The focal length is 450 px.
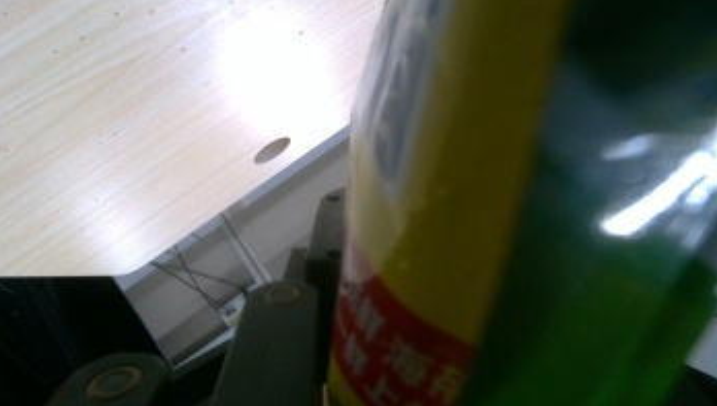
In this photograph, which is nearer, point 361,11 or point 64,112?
point 64,112

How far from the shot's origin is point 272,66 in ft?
1.228

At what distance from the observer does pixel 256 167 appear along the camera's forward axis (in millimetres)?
561

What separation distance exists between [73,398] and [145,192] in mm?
408

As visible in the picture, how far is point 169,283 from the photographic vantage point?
1587 millimetres

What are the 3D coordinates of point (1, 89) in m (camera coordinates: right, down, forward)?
(-0.185, -0.059, 0.231)

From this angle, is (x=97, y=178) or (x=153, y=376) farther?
(x=97, y=178)

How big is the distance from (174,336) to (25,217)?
1.408 metres

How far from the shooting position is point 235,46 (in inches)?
12.46

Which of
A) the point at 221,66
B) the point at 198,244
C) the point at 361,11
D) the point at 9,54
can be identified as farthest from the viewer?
the point at 198,244

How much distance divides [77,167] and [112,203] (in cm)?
8.4

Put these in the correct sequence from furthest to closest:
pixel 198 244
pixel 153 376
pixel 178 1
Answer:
pixel 198 244
pixel 178 1
pixel 153 376

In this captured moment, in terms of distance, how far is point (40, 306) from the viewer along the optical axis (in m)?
1.001

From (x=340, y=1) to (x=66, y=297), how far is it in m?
1.057

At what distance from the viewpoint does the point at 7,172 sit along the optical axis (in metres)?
0.288

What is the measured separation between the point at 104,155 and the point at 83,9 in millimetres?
144

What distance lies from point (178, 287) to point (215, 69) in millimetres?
1428

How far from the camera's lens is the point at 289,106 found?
1.516ft

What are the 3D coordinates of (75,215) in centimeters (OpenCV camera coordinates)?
(-24.2, 1.0, 38.4)

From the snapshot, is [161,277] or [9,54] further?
[161,277]

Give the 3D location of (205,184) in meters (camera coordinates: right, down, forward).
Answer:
(-0.172, -0.021, 0.504)

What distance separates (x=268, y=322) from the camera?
73 mm

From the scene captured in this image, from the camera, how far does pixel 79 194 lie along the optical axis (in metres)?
0.361
